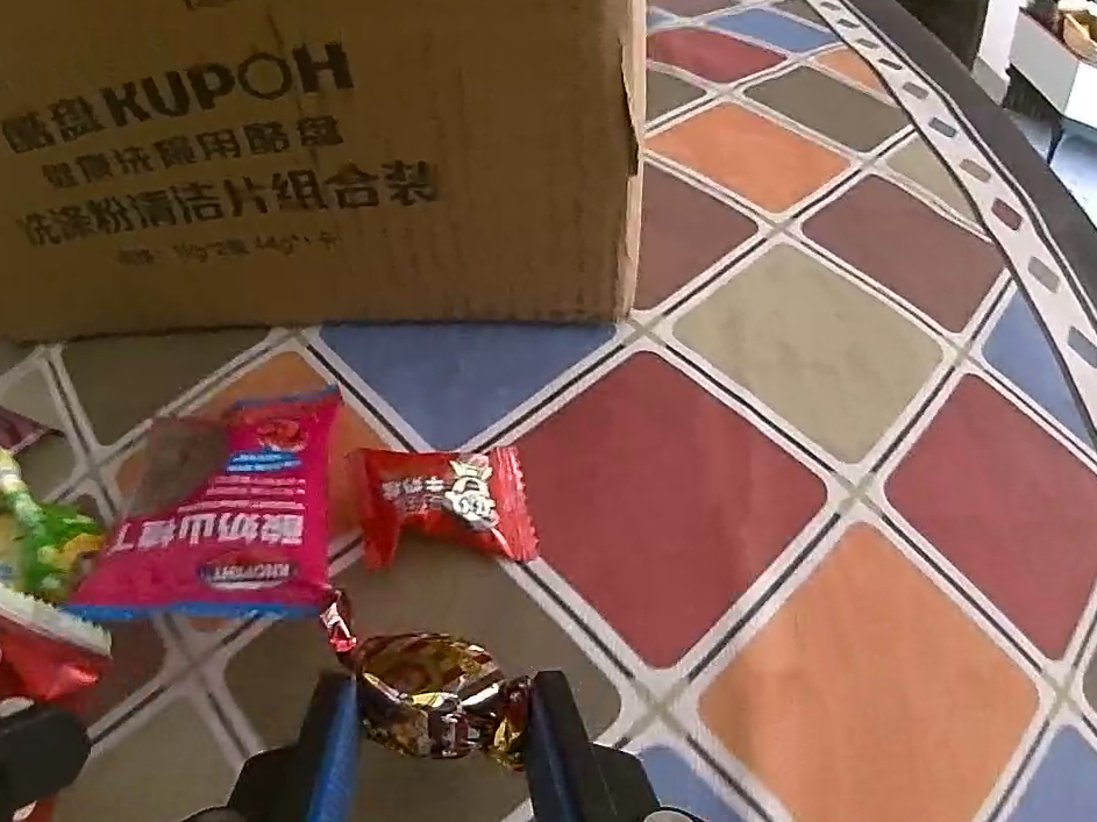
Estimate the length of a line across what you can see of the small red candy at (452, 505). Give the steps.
Physical size ≈ 3.9 cm
Edges: (358, 510), (528, 502)
Size in the image = √((528 - 358)² + (510 - 502)²) = 170 px
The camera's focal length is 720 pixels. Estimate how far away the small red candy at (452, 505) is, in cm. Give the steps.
Distance from the camera = focal length × physical size / size in the image = 720 × 3.9 / 170 = 16.5 cm
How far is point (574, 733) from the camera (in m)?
0.100
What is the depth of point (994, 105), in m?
0.253
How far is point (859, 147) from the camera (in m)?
0.237
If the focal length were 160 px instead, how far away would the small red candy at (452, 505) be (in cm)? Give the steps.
Distance from the camera = focal length × physical size / size in the image = 160 × 3.9 / 170 = 3.7 cm
